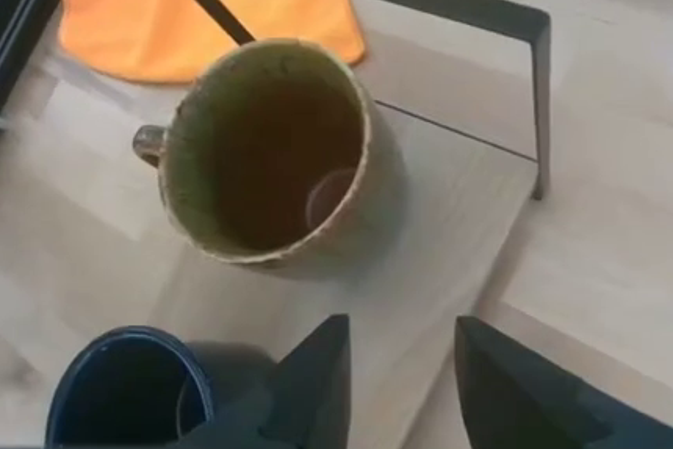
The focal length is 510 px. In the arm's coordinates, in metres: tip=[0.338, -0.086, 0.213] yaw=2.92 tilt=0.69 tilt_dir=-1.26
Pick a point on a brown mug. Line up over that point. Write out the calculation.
Brown mug: pixel (274, 155)
Spot straight below the gripper: (526, 363)
Error right in the picture ≈ -0.114 m
Error up in the picture ≈ 0.110 m
Picture right, in the arm's axes = (cos(yaw), sin(yaw)) = (cos(2.92), sin(2.92)) = (-0.976, 0.220)
Picture up, in the arm's axes = (-sin(yaw), cos(yaw)) = (-0.220, -0.976)
Move = error right × picture right + error up × picture up = -0.114 × (-0.976, 0.220) + 0.110 × (-0.220, -0.976) = (0.087, -0.132) m
New position = tip + move = (0.338, -0.086) + (0.087, -0.132) = (0.425, -0.218) m
Distance to move = √(0.087² + (-0.132)²) = 0.158 m
Lined up before moving (within 0.02 m)? 0.158 ≥ 0.02, so no
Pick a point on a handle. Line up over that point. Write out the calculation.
Handle: pixel (149, 138)
Spot straight below the gripper: (526, 363)
Error right in the picture ≈ -0.156 m
Error up in the picture ≈ 0.107 m
Picture right, in the arm's axes = (cos(yaw), sin(yaw)) = (cos(2.92), sin(2.92)) = (-0.976, 0.220)
Picture up, in the arm's axes = (-sin(yaw), cos(yaw)) = (-0.220, -0.976)
Move = error right × picture right + error up × picture up = -0.156 × (-0.976, 0.220) + 0.107 × (-0.220, -0.976) = (0.129, -0.139) m
New position = tip + move = (0.338, -0.086) + (0.129, -0.139) = (0.467, -0.225) m
Distance to move = √(0.129² + (-0.139)²) = 0.190 m
Lined up before moving (within 0.02 m)? 0.190 ≥ 0.02, so no
